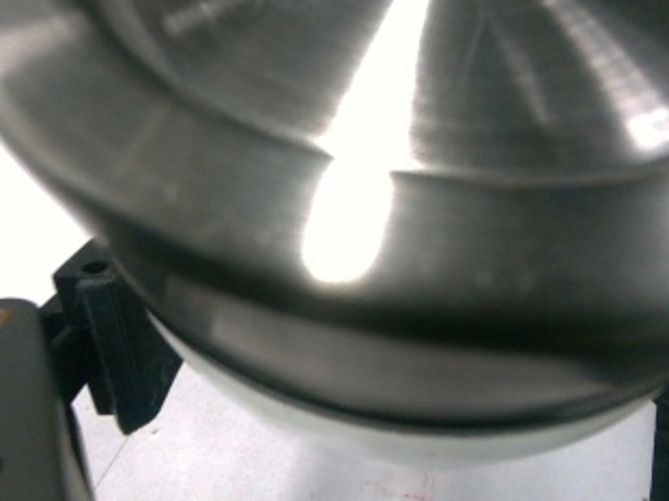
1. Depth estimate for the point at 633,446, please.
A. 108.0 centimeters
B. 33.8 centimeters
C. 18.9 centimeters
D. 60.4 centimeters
C
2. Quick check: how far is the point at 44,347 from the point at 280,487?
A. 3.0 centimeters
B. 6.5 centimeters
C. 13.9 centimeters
C
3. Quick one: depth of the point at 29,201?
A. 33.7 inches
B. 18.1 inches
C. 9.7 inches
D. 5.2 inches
C
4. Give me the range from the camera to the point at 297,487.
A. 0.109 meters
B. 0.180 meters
B
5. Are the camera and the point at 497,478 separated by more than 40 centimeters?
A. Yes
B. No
B
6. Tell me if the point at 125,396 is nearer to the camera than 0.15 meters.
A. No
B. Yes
B
